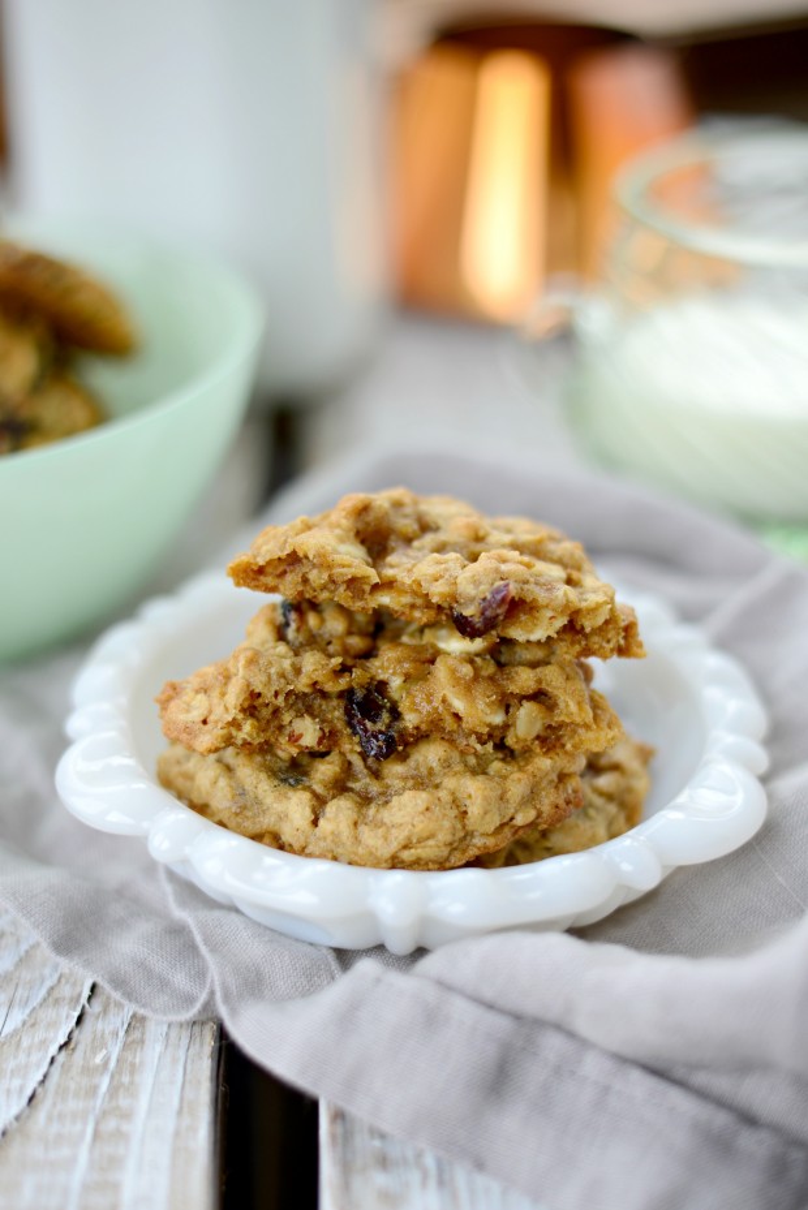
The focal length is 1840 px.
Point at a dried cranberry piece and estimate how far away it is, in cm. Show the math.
Location: (372, 720)
Opposite edges: (360, 689), (386, 758)
Size in pixels = sqrt((386 - 360)^2 + (758 - 689)^2) = 74 px
Physical size ≈ 1.3 cm
Distance = focal length * physical size / size in pixels = 1840 * 1.3 / 74 = 32.3 cm
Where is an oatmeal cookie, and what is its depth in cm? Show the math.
Location: (377, 692)
Opposite edges: (170, 684), (607, 703)
Size in pixels = sqrt((607 - 170)^2 + (703 - 684)^2) = 437 px
Physical size ≈ 8.0 cm
Distance = focal length * physical size / size in pixels = 1840 * 8.0 / 437 = 33.7 cm
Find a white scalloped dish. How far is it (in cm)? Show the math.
Location: (416, 904)
Opposite edges: (56, 774), (765, 805)
Size in pixels = sqrt((765 - 56)^2 + (805 - 774)^2) = 710 px
Physical size ≈ 12.8 cm
Distance = focal length * physical size / size in pixels = 1840 * 12.8 / 710 = 33.2 cm
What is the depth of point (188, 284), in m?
0.49
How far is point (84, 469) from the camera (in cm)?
39.7
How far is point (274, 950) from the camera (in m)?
0.33
